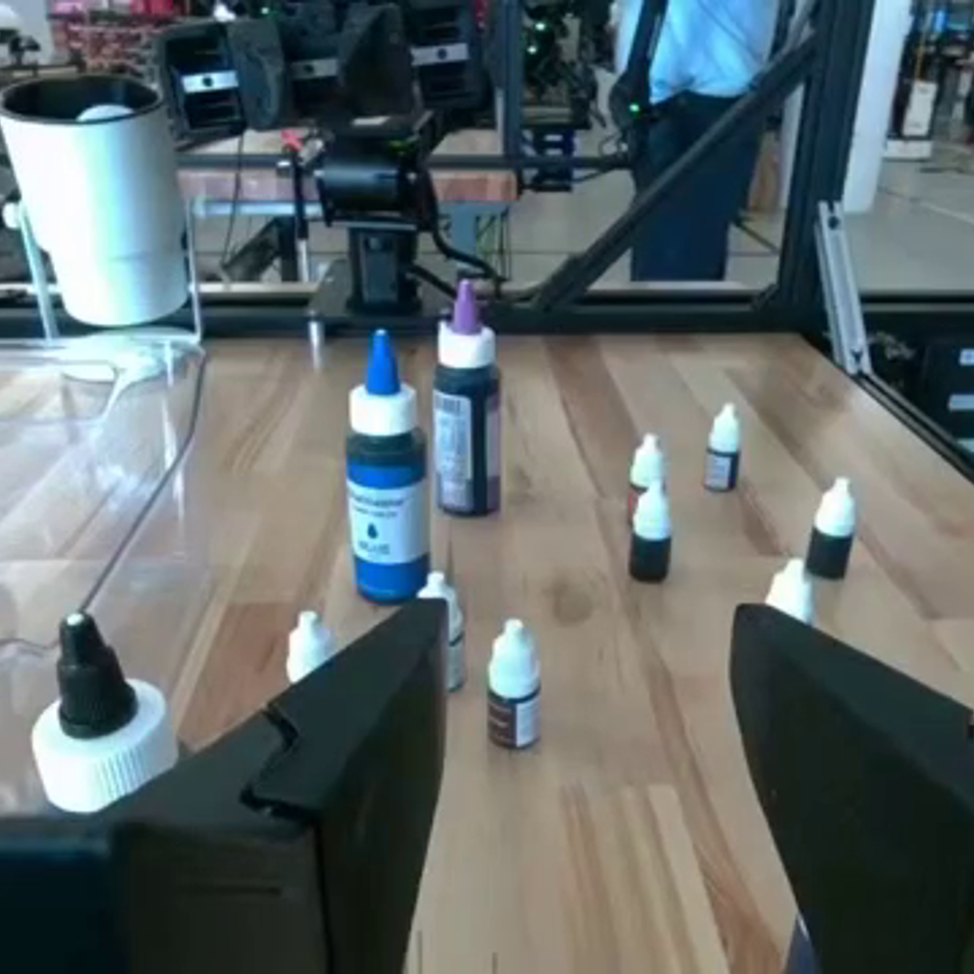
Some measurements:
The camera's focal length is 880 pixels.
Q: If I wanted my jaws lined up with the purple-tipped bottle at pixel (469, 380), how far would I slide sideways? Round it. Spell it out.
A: Four centimetres left
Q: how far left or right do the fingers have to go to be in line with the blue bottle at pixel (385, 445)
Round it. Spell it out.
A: Seven centimetres left
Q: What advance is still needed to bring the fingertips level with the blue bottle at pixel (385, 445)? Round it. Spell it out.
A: Twenty-five centimetres
